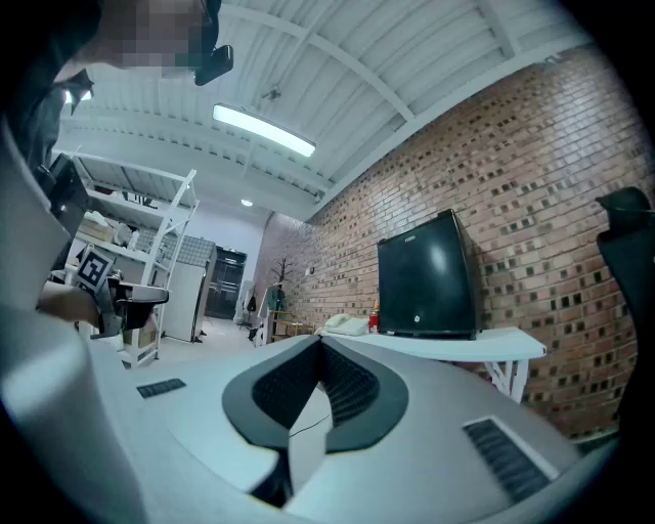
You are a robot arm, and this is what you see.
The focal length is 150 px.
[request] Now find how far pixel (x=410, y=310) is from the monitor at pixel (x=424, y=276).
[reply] 15 centimeters.
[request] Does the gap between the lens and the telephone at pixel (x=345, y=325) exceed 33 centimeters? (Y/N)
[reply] Y.
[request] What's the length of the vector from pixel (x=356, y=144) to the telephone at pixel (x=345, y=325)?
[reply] 220 centimeters.
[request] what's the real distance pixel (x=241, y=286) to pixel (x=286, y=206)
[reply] 498 centimeters.
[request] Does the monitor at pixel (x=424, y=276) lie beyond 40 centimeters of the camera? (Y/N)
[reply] Y.
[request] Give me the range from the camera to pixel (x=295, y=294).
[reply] 249 centimeters.
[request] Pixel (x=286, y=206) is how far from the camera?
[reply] 257 centimeters.
